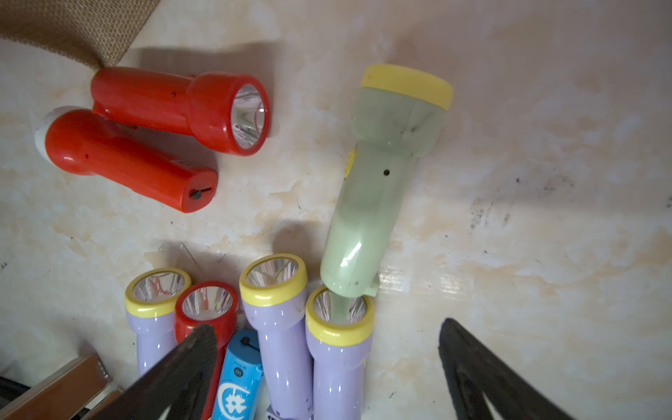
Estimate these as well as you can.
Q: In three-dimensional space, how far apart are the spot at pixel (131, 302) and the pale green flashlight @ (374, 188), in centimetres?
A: 19.7 cm
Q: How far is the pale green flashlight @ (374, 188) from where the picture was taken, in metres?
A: 0.124 m
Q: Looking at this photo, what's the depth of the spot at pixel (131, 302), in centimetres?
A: 17.8 cm
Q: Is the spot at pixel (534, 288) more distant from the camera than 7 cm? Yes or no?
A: yes
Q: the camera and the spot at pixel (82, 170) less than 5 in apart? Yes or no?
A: no
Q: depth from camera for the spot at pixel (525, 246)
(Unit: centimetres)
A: 14.5 cm
